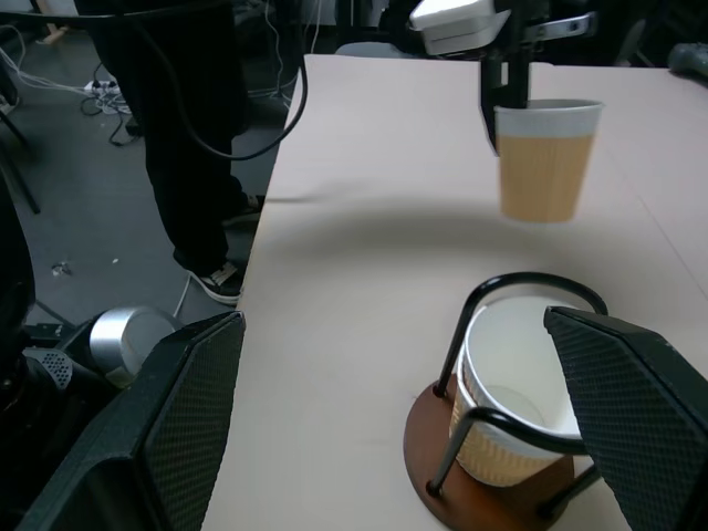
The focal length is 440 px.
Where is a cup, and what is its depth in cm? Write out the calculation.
Pixel: (544, 138)
Opposite edges: (500, 160), (587, 160)
Size in pixels = 587 - 500 = 87 px
Real size ~ 5.8 cm
Depth = focal length * real size / size in pixels = 440 * 5.8 / 87 = 29.3 cm
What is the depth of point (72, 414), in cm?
35.3
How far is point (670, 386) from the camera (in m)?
0.065
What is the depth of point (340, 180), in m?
0.479
